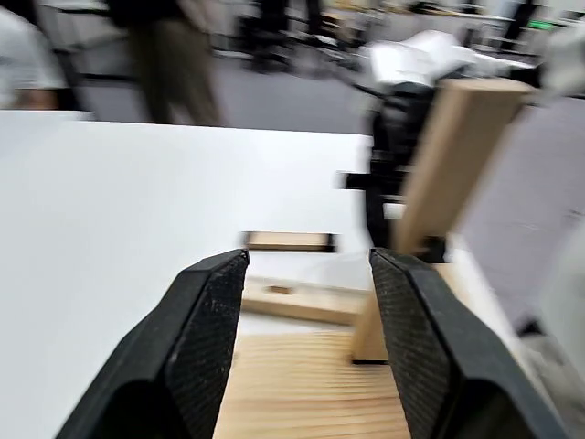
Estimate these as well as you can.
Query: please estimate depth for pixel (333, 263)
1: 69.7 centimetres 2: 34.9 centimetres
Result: 2: 34.9 centimetres
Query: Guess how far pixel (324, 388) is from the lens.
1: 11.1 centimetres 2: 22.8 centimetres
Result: 2: 22.8 centimetres
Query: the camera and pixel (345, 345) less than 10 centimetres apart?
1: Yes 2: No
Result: 2: No
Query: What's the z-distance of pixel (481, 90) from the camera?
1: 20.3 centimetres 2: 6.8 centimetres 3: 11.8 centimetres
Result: 3: 11.8 centimetres
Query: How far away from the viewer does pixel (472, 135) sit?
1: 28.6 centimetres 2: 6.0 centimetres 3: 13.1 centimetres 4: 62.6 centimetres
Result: 3: 13.1 centimetres
